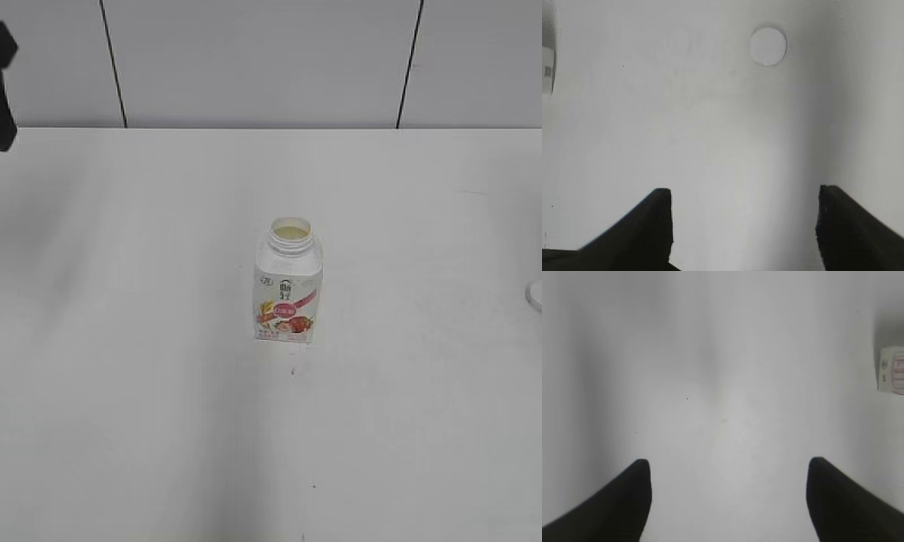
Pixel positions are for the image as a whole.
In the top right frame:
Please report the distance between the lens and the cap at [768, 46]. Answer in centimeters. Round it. 34 centimeters
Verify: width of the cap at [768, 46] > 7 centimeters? no
